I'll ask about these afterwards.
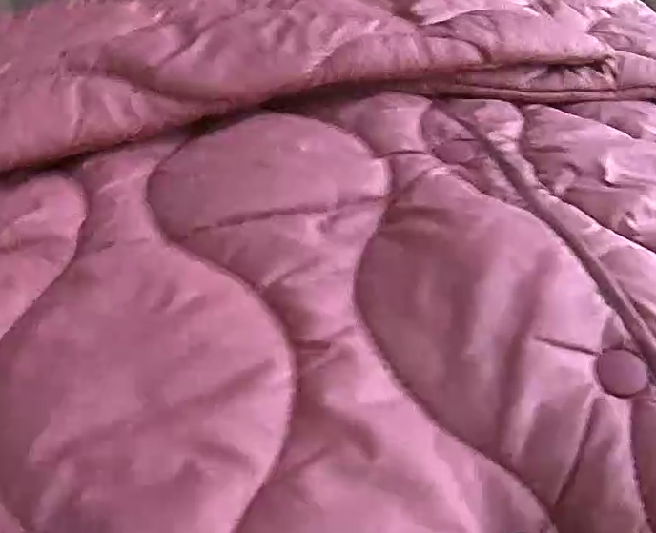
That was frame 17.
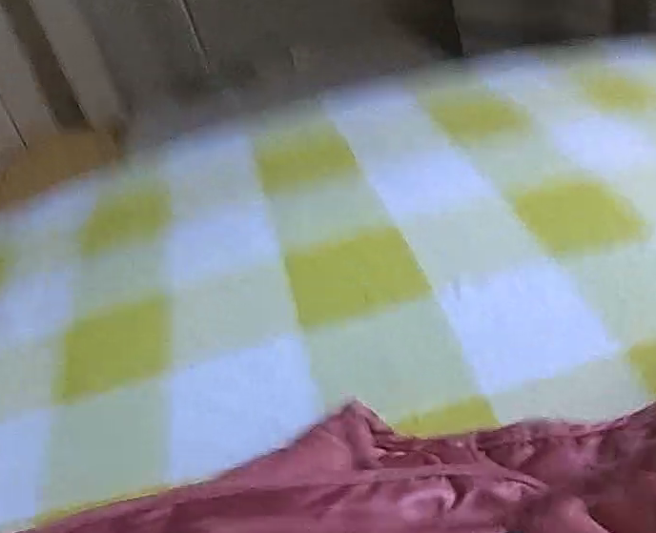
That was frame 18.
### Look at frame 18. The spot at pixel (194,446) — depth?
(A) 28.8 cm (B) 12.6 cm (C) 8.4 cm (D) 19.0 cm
(D)

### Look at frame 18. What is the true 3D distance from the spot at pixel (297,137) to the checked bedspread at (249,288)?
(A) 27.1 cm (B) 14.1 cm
(B)

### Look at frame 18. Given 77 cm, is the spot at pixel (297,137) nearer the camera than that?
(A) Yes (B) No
(A)

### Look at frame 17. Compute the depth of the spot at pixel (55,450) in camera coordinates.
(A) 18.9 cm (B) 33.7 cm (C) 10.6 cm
(C)

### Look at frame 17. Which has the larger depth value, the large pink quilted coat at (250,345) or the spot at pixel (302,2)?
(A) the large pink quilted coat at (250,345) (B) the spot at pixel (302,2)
(B)

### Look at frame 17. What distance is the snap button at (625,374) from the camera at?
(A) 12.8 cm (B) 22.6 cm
(A)

